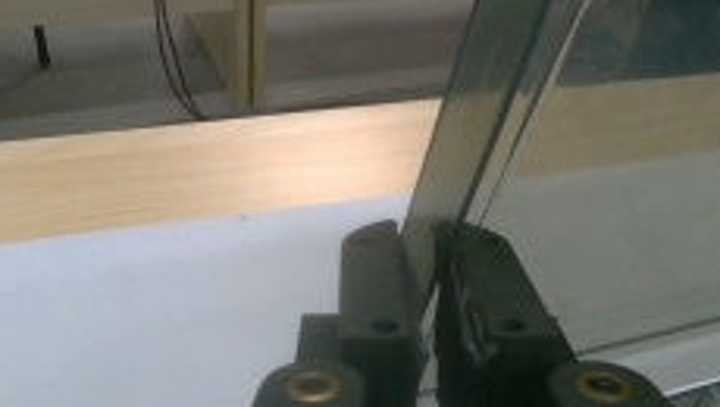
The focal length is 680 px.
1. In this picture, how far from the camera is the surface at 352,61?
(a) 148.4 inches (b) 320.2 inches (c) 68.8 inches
c
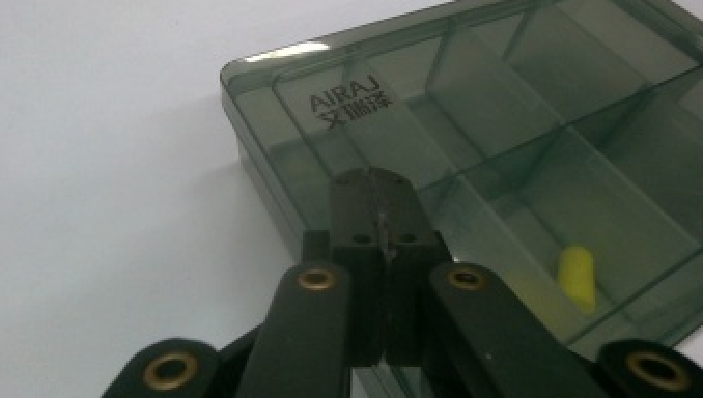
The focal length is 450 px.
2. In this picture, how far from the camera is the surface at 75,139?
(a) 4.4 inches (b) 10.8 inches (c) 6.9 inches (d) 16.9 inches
c
